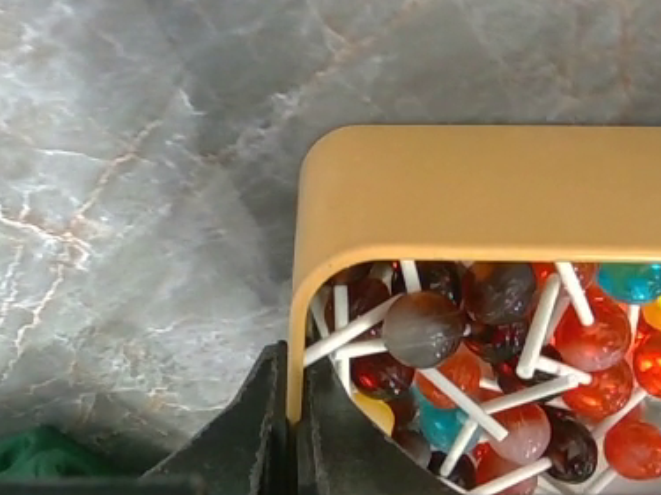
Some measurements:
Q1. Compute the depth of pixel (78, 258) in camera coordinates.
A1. about 149 millimetres

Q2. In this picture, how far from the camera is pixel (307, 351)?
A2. about 127 millimetres

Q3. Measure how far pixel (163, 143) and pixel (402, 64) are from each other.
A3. about 47 millimetres

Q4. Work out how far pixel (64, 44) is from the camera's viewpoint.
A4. about 119 millimetres

